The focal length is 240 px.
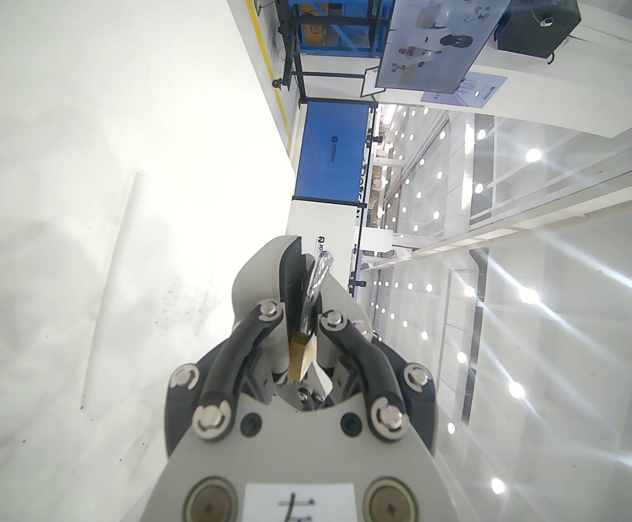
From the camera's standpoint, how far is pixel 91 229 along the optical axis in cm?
15.8

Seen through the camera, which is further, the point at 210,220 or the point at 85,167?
the point at 210,220

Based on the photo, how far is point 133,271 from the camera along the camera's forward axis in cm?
20.1

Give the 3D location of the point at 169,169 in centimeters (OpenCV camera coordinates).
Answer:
(-13.3, -8.8, 22.2)

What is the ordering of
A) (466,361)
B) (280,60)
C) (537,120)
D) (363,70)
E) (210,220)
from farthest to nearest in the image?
(466,361), (537,120), (363,70), (280,60), (210,220)

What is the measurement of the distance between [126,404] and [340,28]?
127.18 inches

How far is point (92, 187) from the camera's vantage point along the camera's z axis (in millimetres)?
154

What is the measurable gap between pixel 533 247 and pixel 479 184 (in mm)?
2057

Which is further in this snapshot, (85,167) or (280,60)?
(280,60)

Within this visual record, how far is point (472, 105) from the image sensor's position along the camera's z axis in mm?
2997

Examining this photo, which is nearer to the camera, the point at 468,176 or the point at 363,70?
the point at 363,70

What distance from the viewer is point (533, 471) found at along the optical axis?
3940 millimetres

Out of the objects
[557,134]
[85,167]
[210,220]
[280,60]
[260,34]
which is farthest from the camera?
[557,134]

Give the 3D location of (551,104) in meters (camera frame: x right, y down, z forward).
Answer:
(3.056, -1.962, 2.629)

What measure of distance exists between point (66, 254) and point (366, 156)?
11.561ft

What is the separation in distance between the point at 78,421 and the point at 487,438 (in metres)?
7.43

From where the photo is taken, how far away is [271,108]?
7.600 ft

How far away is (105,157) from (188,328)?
21.4cm

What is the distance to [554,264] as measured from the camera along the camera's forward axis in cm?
458.4

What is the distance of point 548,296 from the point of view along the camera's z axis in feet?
14.96

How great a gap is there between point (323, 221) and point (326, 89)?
1.77m

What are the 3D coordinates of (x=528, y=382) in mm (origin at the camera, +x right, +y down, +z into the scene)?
(4544, 2499, 4519)

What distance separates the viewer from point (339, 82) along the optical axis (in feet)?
9.68
